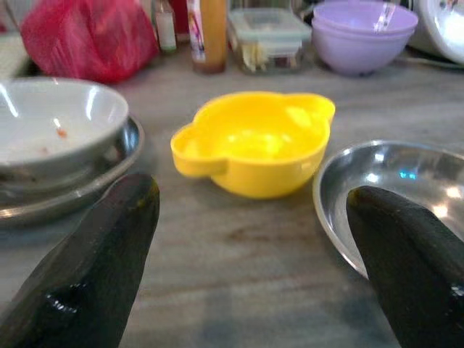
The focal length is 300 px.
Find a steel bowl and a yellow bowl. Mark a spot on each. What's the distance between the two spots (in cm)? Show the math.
Steel bowl: pixel (424, 173), depth ≈ 24.3 cm
Yellow bowl: pixel (258, 143), depth ≈ 27.8 cm
Difference in the image plane ≈ 13.8 cm
Depth difference = 27.8 − 24.3 = 3.5 cm
Distance = √(difference in the image plane² + depth difference²) = √(13.8² + 3.5²) = 14.2 cm
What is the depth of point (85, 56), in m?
0.38
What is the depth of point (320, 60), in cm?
48.9
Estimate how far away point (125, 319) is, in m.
0.08
